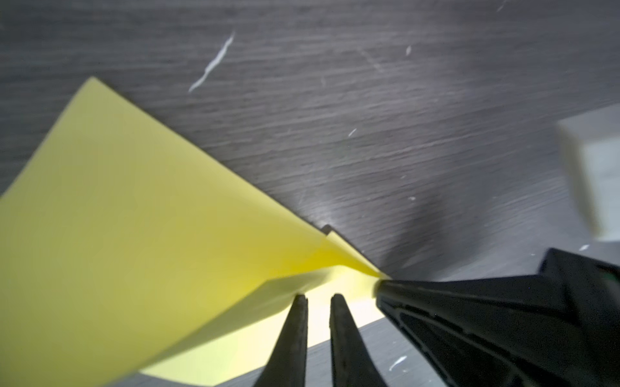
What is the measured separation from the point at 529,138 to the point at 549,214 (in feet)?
0.251

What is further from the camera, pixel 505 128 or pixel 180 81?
pixel 505 128

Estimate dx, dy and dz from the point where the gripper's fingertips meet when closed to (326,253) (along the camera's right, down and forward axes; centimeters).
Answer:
(0.6, -1.7, 2.1)

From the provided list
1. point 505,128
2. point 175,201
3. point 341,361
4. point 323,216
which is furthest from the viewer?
point 505,128

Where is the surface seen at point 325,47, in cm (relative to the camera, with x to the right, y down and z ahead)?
(0.4, -5.1, 8.6)

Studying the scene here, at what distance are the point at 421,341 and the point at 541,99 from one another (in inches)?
5.96

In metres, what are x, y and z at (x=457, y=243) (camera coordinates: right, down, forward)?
(0.095, 0.036, 0.147)

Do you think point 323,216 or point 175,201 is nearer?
point 175,201

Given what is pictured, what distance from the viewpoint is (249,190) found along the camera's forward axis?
0.094m

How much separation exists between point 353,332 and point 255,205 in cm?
5.9

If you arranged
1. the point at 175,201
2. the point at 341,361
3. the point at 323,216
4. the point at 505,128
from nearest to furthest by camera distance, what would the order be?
the point at 341,361 < the point at 175,201 < the point at 323,216 < the point at 505,128

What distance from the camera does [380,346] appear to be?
0.153 m

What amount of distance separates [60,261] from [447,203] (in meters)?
0.184

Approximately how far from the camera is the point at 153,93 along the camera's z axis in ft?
0.242

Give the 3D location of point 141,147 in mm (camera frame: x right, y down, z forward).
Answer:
(-62, -13, 77)

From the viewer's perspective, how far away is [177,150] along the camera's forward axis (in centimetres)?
8.1

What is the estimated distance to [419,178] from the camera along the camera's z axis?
120 millimetres

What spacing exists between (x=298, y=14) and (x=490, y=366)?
165 mm

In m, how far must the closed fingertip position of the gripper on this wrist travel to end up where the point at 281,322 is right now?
0.038

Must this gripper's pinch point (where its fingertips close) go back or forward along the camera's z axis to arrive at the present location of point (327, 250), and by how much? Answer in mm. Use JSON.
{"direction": "forward", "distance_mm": 21}

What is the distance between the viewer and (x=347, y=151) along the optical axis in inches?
4.03

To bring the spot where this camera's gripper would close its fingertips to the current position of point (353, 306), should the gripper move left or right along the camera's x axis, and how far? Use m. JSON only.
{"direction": "right", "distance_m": 0.023}

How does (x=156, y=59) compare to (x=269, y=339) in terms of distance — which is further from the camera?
(x=269, y=339)

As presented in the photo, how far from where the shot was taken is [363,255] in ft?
0.407

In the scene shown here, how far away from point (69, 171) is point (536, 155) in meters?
0.243

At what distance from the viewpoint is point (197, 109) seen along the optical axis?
0.079 meters

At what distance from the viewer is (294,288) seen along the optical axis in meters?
0.115
